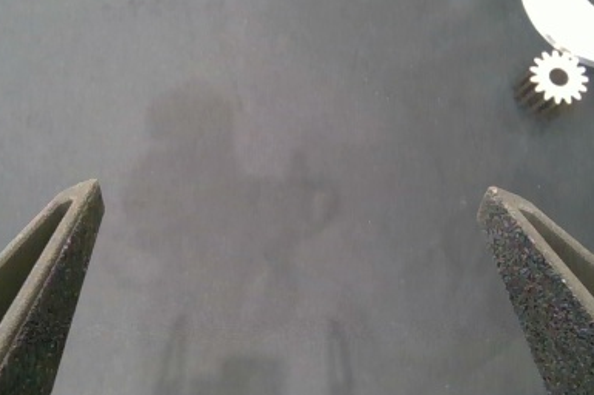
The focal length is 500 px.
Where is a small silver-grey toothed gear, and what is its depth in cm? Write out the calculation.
Pixel: (553, 84)
Edges: (530, 69), (578, 99)
Size in the image = √((578 - 530)² + (99 - 69)²) = 57 px
True size ≈ 4.1 cm
Distance from the camera = focal length · true size / size in the image = 500 · 4.1 / 57 = 36.0 cm
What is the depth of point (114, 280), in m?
0.348
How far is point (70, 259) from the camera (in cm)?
10.2
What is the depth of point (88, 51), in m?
0.385
